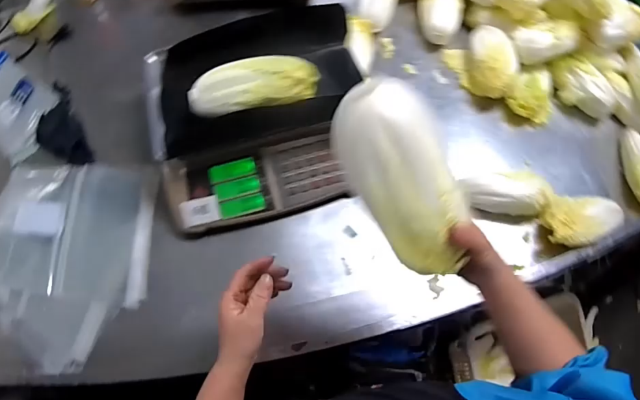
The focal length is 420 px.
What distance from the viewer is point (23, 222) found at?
666 millimetres

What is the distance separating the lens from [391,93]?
0.348m

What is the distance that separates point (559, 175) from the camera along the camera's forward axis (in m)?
0.789

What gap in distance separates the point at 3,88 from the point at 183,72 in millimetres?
548

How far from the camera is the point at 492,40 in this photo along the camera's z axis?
2.629 feet

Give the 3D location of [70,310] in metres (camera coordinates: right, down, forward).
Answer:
(-0.424, 0.200, 0.615)

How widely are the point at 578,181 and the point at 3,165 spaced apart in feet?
4.102

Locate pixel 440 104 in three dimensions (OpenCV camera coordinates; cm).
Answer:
(24.5, -19.0, 81.1)

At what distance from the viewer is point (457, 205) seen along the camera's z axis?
0.375 m

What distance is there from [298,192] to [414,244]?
0.359 m

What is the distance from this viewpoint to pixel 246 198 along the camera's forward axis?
0.681 m

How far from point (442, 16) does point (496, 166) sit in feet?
1.199

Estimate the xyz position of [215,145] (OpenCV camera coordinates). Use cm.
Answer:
(-17.1, -8.8, 67.2)

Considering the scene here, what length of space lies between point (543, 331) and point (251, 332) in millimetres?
304

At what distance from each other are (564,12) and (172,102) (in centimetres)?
86.9

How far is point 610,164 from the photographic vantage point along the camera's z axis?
81.2cm

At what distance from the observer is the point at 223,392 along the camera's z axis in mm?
402

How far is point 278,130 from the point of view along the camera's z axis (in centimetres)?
70.3
